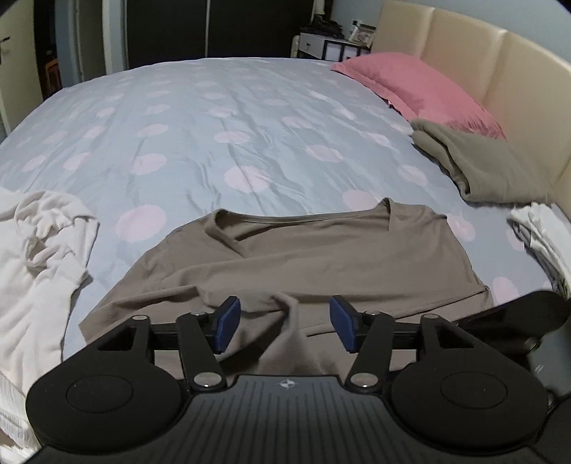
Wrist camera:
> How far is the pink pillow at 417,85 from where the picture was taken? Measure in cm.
78.8 centimeters
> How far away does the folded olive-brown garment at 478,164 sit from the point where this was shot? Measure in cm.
46.1 centimeters
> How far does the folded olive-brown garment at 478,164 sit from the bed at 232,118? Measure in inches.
22.2 inches
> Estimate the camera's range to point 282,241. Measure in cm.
31.5 centimeters
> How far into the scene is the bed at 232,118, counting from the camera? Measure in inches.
21.8 inches
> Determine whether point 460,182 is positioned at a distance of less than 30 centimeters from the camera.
nope
